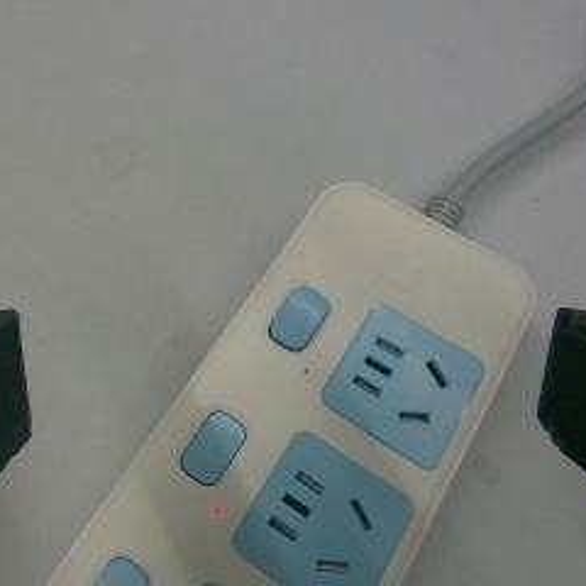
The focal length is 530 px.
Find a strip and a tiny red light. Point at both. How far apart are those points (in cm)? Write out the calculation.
Strip: pixel (306, 416), depth ~ 13.8 cm
Tiny red light: pixel (216, 511), depth ~ 13.0 cm
Offset in the image plane ~ 3.2 cm
Depth offset = 13.8 - 13.0 = 0.8 cm
Distance = sqrt(offset in the image plane**2 + depth offset**2) = sqrt(3.2**2 + 0.8**2) = 3.3 cm
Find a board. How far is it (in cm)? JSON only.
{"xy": [365, 252], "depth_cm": 15.5}
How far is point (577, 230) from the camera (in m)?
0.188
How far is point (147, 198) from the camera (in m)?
0.197
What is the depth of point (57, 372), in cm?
17.4
